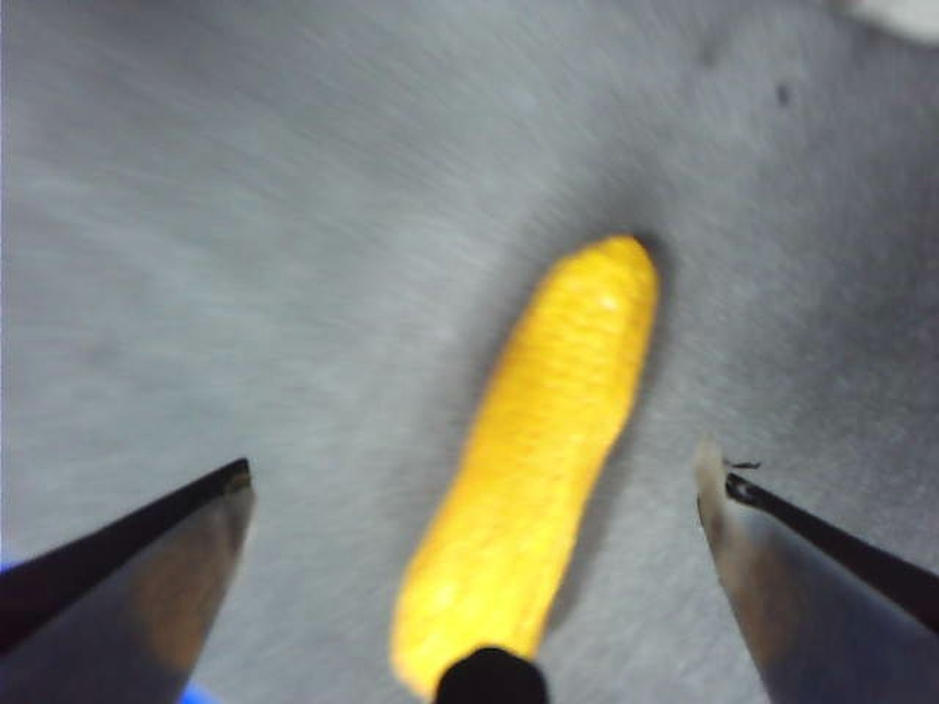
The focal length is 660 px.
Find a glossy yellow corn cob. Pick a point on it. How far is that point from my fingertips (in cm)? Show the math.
Where the fingertips would meet: pixel (480, 477), depth ≈ 13.4 cm
Glossy yellow corn cob: pixel (487, 568), depth ≈ 17.6 cm
Ahead = object depth - fingertip depth = 17.6 - 13.4 = 4.2 cm
Right of the fingertips ≈ 0.2 cm
Down from the fingertips ≈ 3.2 cm
Total distance = √(ahead² + right² + down²) = √(4.2² + 0.2² + 3.2²) = 5.3 cm
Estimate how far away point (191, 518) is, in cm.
10.4
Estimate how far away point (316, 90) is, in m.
0.22
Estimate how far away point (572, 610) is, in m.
0.20
